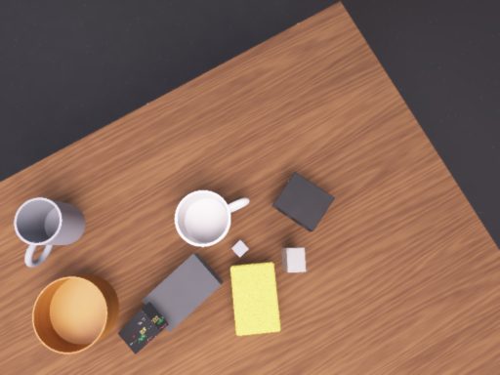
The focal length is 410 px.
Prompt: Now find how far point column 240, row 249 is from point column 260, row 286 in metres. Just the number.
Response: 0.066

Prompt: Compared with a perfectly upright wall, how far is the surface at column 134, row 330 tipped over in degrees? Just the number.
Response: 46

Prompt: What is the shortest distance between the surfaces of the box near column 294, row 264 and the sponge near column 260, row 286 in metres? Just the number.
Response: 0.015

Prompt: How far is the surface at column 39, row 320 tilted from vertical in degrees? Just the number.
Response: 0

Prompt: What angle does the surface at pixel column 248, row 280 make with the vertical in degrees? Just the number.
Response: 90

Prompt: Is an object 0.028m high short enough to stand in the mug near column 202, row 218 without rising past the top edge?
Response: Yep

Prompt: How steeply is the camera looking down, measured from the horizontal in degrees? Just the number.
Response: 82

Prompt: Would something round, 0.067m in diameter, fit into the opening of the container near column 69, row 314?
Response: Yep

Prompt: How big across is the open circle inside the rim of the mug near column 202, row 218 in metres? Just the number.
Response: 0.076

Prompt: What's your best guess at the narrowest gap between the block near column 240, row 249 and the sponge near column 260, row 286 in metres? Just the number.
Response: 0.012

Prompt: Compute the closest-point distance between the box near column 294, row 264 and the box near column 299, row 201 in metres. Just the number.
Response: 0.032

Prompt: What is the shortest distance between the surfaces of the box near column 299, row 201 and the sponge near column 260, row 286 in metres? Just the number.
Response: 0.075

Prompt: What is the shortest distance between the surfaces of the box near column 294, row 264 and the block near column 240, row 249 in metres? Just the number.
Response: 0.054

